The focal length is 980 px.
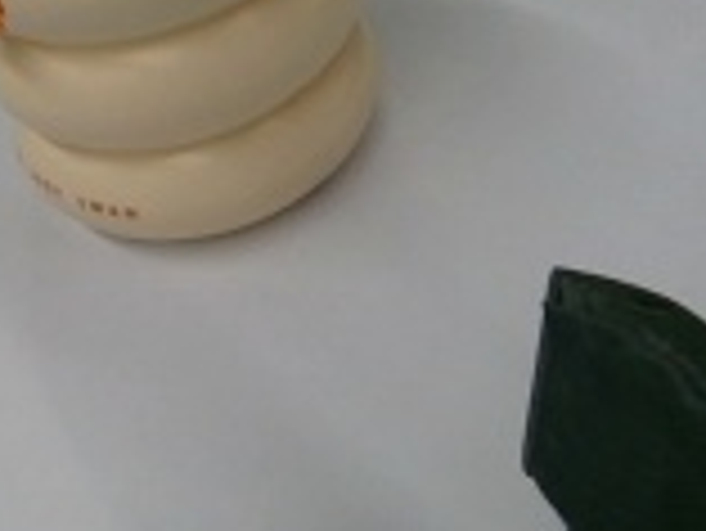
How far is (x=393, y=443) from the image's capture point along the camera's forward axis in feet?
0.709

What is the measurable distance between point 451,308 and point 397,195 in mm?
39

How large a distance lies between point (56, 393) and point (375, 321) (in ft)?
0.261

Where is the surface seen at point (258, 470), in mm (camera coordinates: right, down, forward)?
(-21, 45, 215)

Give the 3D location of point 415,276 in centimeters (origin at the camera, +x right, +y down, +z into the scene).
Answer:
(1.4, 0.3, 24.4)

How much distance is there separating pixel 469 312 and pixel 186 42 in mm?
89

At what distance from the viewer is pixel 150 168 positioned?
238 millimetres

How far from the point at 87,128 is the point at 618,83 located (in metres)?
0.143

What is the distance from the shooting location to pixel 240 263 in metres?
0.253

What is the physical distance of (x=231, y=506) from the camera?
210 mm

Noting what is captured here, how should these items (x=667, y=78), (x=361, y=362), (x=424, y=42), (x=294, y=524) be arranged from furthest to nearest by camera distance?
(x=424, y=42) > (x=667, y=78) > (x=361, y=362) > (x=294, y=524)

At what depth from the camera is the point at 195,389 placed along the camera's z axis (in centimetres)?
23.1

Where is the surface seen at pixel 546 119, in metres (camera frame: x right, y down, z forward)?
(0.049, -0.039, 0.273)

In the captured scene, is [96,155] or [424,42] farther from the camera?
[424,42]

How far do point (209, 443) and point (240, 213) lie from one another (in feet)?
0.197

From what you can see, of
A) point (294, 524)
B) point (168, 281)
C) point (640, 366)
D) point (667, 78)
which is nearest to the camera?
point (640, 366)

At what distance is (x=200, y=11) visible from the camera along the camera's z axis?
20.2cm

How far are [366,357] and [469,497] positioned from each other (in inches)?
1.59

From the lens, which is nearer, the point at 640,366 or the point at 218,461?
the point at 640,366

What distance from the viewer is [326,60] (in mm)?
234

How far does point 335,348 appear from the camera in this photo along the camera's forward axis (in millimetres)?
233

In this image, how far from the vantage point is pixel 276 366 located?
0.232 meters

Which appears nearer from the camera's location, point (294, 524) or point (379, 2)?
point (294, 524)
